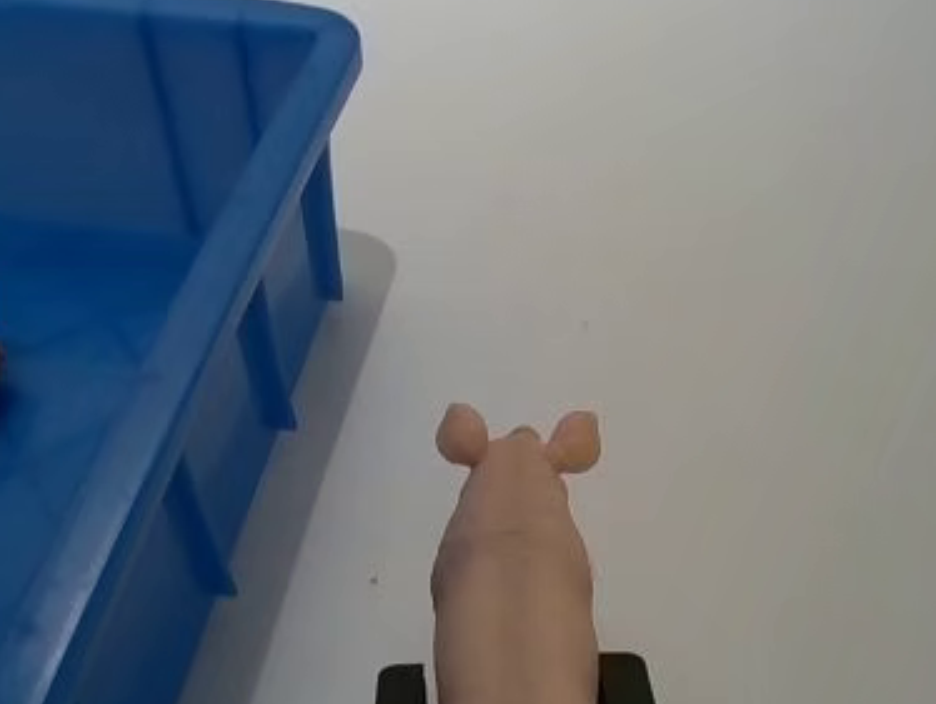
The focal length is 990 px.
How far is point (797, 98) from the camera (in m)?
0.348
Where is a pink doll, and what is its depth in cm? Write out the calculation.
Location: (509, 595)
Opposite edges: (434, 647), (596, 647)
Size in the image = 596 - 434 = 162 px
Actual size ~ 2.7 cm
Distance from the camera = focal length * actual size / size in the image = 990 * 2.7 / 162 = 16.5 cm
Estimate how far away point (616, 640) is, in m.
0.214
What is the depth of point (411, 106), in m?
0.337
